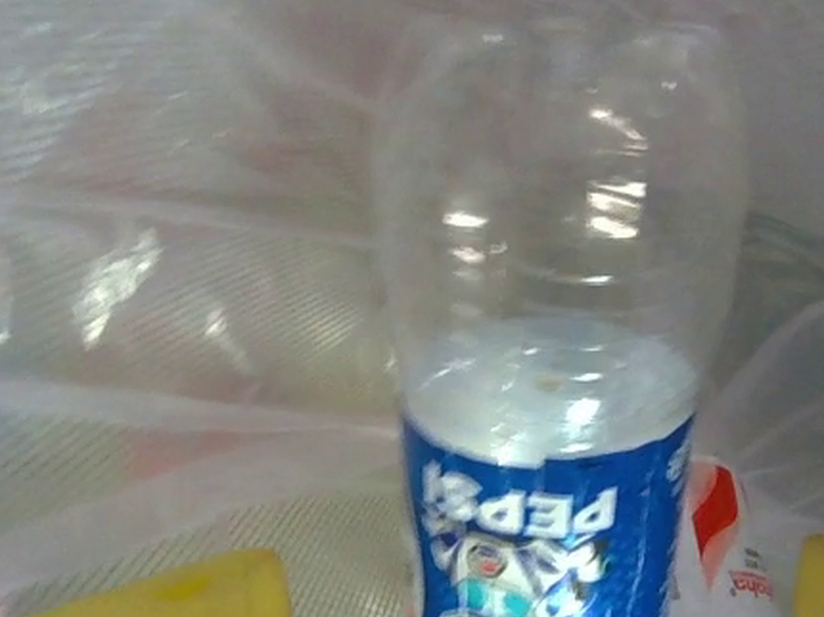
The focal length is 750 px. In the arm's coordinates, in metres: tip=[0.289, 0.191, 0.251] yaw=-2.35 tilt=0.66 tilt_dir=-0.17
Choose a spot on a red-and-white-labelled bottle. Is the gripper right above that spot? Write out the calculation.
Red-and-white-labelled bottle: at (725, 564)
Spot straight below the gripper: (628, 519)
Gap right in the picture ≈ -0.004 m
Gap up in the picture ≈ -0.033 m
Picture right, in the arm's axes = (cos(yaw), sin(yaw)) = (cos(-2.35), sin(-2.35)) = (-0.703, -0.711)
Picture up, in the arm's axes = (-sin(yaw), cos(yaw)) = (0.711, -0.703)
Move = gap right · picture right + gap up · picture up = -0.004 · (-0.703, -0.711) + (-0.033) · (0.711, -0.703) = (-0.021, 0.026) m
Target = tip + move = (0.289, 0.191) + (-0.021, 0.026) = (0.268, 0.217) m
Distance to move = √((-0.021)² + 0.026²) = 0.033 m
Lined up (within 0.02 m)? 0.033 ≥ 0.02, so no
